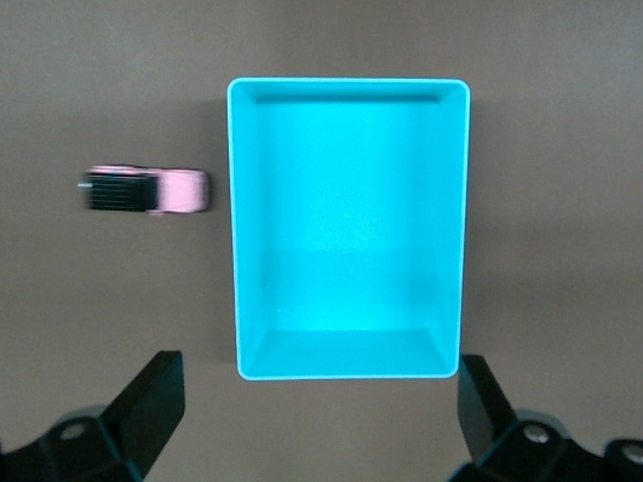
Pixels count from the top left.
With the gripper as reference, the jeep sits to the left.
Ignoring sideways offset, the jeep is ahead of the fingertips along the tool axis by 36.6 cm.
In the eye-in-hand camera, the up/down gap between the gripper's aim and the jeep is 1.8 cm up.
